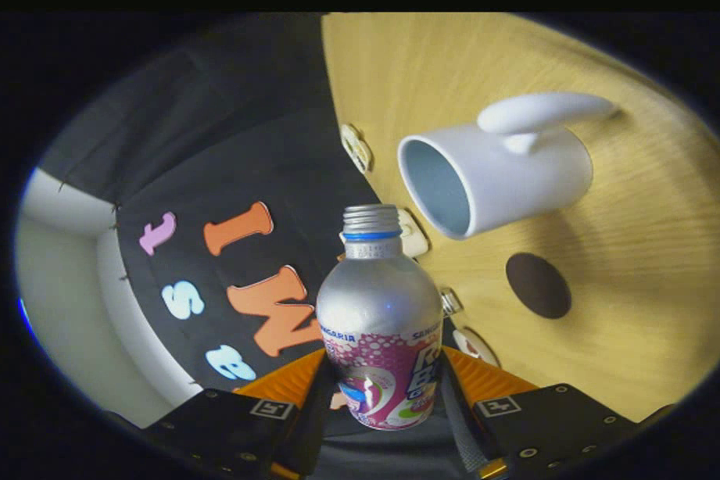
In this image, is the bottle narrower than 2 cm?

no

